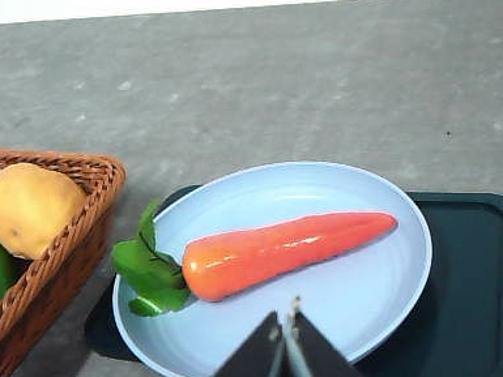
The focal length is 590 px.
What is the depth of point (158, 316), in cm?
37.4
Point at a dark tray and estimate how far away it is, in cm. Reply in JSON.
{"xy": [455, 352], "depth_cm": 32.1}
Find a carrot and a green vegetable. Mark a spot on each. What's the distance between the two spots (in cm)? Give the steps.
Carrot: at (224, 264), depth ≈ 35.6 cm
Green vegetable: at (148, 270), depth ≈ 34.7 cm
Offset in the image plane ≈ 4.4 cm
Depth offset = 35.6 - 34.7 = 0.9 cm
Total distance = √(offset in the image plane² + depth offset²) = √(4.4² + 0.9²) = 4.5 cm
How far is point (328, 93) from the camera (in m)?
0.572
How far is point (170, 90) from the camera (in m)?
0.643
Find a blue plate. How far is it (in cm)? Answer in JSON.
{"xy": [357, 294], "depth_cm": 35.9}
